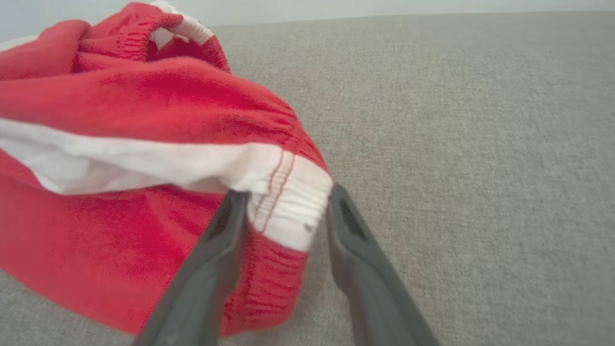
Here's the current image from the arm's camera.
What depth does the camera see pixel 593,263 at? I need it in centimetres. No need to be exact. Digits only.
12

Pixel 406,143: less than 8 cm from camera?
no

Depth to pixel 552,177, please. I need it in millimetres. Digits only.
147

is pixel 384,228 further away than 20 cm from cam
no

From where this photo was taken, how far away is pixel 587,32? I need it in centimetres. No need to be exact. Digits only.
24

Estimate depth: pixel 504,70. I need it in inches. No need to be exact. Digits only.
8

